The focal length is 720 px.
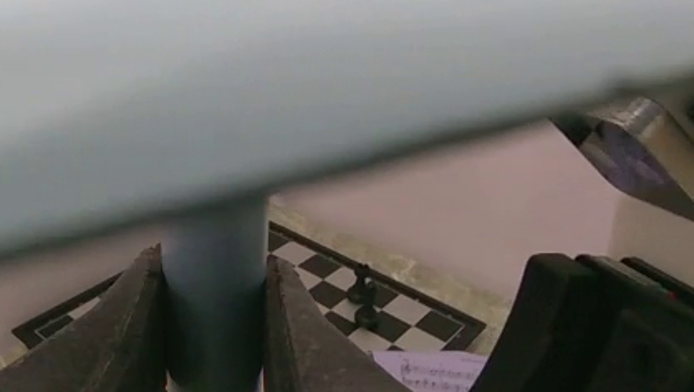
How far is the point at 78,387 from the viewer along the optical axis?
79 mm

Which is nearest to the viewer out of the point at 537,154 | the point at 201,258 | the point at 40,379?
the point at 40,379

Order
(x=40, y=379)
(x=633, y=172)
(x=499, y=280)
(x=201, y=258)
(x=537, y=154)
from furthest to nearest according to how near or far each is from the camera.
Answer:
(x=499, y=280)
(x=537, y=154)
(x=633, y=172)
(x=201, y=258)
(x=40, y=379)

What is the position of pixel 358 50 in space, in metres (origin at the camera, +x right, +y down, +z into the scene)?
(0.001, -0.020, 0.101)

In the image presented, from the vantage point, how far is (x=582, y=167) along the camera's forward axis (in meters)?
0.725

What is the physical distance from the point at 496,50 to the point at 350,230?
795 millimetres

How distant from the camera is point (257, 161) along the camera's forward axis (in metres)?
0.094

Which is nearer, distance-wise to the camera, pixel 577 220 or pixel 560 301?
pixel 560 301

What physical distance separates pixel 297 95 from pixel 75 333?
0.148 ft

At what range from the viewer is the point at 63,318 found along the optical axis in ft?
2.120

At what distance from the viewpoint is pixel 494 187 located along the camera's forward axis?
783mm

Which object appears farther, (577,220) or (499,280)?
(499,280)

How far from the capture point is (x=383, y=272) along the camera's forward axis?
80.9cm

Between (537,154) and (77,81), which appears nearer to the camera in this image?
(77,81)

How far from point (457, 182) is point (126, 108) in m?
0.733

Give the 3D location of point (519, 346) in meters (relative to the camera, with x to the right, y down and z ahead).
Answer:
(0.048, 0.043, 0.211)

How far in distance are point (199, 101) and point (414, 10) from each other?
36 millimetres

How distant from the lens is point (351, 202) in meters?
0.895

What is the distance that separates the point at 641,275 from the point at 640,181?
1.03 inches

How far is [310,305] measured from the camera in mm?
116

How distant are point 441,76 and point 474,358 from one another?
1.904 feet

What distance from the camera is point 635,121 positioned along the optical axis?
7.17 inches

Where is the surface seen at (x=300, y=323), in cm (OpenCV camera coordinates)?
(-0.7, 1.9, 10.5)
